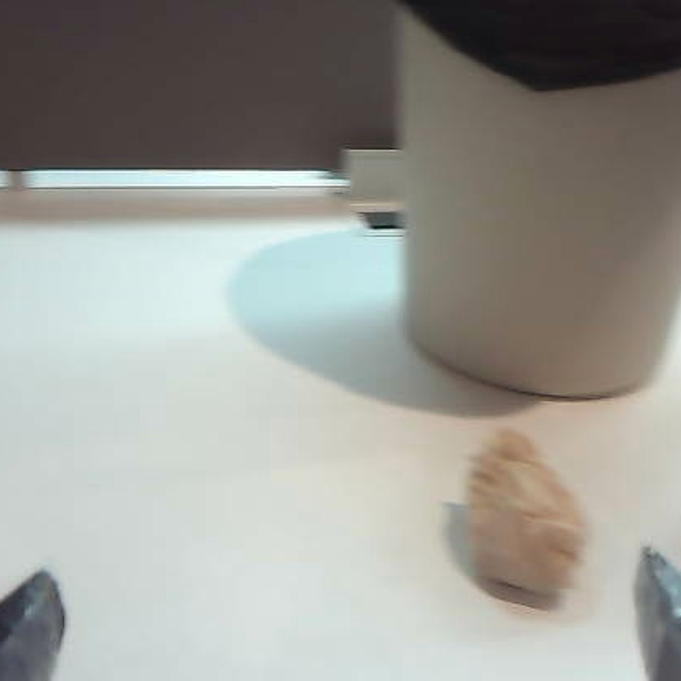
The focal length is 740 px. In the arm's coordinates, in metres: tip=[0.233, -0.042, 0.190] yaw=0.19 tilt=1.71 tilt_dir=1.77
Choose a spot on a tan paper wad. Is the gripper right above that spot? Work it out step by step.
Tan paper wad: pixel (523, 518)
Going straight down, the gripper lands: below the image
Error right in the image ≈ 0.065 m
Error up in the image ≈ 0.187 m
Image right, in the arm's axes = (cos(yaw), sin(yaw)) = (cos(0.19), sin(0.19)) = (0.982, 0.189)
Image up, in the arm's axes = (-sin(yaw), cos(yaw)) = (-0.189, 0.982)
Move = error right × image right + error up × image up = 0.065 × (0.982, 0.189) + 0.187 × (-0.189, 0.982) = (0.028, 0.196) m
New position = tip + move = (0.233, -0.042) + (0.028, 0.196) = (0.261, 0.154) m
Length of the move = √(0.028² + 0.196²) = 0.198 m
Lined up (within 0.02 m)? 0.198 ≥ 0.02, so no
